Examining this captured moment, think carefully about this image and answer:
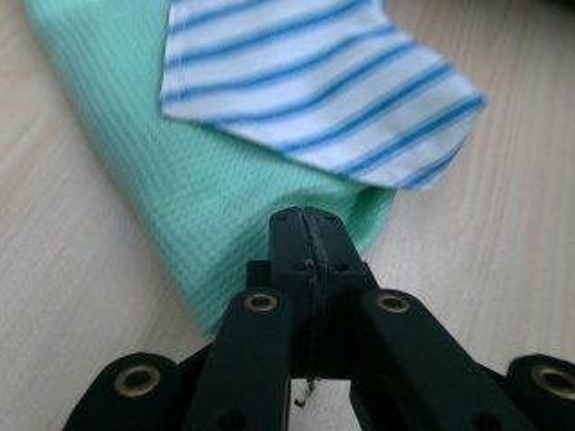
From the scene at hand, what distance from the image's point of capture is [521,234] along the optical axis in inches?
6.52

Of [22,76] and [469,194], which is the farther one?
[469,194]

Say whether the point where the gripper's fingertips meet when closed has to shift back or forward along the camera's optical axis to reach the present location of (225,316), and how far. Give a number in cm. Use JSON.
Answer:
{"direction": "back", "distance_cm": 4.6}

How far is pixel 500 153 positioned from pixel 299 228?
13.0 centimetres

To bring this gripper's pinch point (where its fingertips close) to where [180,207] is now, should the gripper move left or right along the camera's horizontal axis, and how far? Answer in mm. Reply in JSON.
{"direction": "left", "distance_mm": 34}

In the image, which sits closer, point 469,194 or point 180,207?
point 180,207

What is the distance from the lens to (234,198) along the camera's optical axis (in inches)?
4.60

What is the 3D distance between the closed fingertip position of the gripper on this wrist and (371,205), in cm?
3.7

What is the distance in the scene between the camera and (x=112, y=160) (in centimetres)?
13.1

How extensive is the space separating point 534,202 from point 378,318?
0.142 m

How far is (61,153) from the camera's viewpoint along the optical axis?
0.134 m

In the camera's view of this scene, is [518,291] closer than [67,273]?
No

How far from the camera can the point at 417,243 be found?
6.01 inches

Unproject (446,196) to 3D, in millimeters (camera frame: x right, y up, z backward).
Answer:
(65, 8, -164)

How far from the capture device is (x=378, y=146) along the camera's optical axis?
0.446 feet

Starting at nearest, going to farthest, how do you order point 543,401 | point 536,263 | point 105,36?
point 543,401
point 105,36
point 536,263

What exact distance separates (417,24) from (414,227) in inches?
4.50

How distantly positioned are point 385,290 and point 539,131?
162mm

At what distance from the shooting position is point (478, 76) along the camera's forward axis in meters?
0.197

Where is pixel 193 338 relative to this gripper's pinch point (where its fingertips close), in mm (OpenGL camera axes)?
(-32, -30, -2)

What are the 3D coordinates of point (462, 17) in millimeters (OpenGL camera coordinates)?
(93, 106, -212)

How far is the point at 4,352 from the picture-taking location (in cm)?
10.8

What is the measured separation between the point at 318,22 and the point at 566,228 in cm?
13.8

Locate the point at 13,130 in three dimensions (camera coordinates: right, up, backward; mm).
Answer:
(-98, 31, -134)

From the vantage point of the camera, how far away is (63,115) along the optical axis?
14.0 cm

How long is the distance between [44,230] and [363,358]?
0.109 m

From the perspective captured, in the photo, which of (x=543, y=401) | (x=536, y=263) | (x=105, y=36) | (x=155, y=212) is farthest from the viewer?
(x=536, y=263)
